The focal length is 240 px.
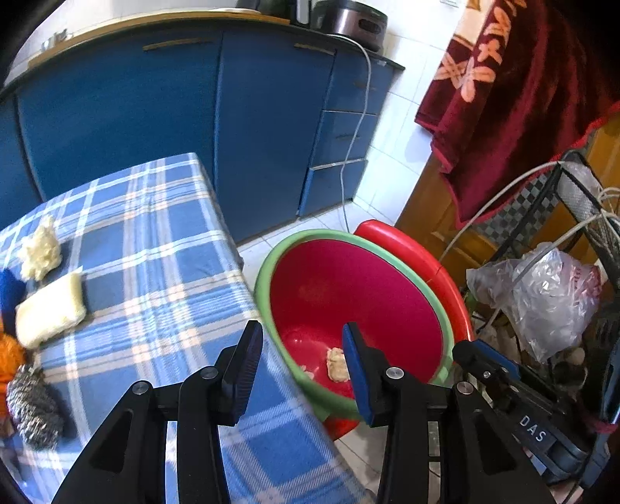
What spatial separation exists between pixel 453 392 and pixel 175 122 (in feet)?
2.020

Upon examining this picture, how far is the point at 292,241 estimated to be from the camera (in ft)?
0.923

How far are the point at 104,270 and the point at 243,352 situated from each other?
0.167 m

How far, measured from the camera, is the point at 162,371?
0.123m

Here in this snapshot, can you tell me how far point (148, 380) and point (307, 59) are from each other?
76.7 centimetres

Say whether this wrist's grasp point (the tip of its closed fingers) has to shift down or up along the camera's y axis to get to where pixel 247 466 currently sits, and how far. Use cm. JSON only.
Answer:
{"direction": "down", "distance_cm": 8.1}

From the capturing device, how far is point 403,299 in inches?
13.62

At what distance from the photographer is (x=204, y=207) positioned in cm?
22.1

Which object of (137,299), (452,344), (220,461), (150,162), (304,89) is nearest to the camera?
(220,461)

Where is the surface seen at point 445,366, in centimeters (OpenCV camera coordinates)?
(15.3, 11.1, 21.2)

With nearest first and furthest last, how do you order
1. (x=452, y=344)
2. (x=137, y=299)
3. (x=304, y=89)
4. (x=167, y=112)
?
(x=137, y=299)
(x=452, y=344)
(x=167, y=112)
(x=304, y=89)

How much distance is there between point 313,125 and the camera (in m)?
0.717

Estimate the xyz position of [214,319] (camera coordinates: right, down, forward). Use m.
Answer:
(-0.062, 0.038, 0.154)

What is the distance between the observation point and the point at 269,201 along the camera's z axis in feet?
2.802

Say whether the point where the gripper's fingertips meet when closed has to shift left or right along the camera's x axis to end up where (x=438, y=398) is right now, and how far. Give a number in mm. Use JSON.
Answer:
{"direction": "right", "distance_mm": 47}

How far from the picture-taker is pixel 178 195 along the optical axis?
0.745 ft

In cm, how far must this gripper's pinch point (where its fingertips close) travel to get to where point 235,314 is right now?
5.7

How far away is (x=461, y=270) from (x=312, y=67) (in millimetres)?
951

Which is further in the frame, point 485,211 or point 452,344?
point 485,211

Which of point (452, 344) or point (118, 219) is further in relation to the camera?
point (452, 344)

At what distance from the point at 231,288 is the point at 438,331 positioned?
0.260m

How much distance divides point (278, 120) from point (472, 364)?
0.723 meters

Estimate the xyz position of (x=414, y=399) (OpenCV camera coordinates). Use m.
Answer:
(0.035, 0.042, 0.061)

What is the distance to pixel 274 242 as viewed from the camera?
3.215ft

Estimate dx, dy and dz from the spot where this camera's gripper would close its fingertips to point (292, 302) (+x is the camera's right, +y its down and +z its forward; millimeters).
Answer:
(-20, 26, 258)

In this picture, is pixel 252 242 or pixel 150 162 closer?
pixel 150 162

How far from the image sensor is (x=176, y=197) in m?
0.225
